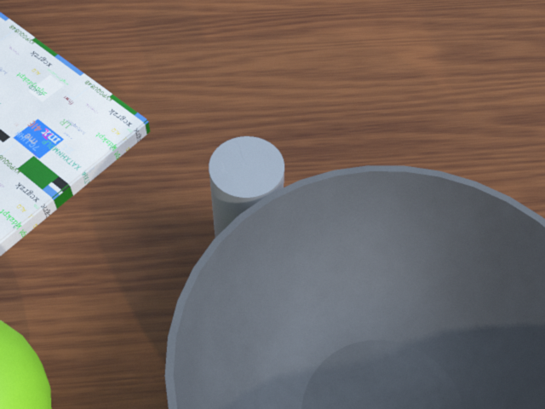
Tell me the distance from the viewpoint to pixel (112, 182). [centimeters] Return JSON. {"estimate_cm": 42.8}
the camera and pixel (34, 377) less than 60cm apart? Return JSON. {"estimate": true}
Distance between pixel (146, 140) and pixel (25, 75) please
[centimeters] Return JSON. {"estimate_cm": 7.6}
What's the camera's distance to pixel (146, 140) (centimeters)? Return JSON. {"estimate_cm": 44.3}
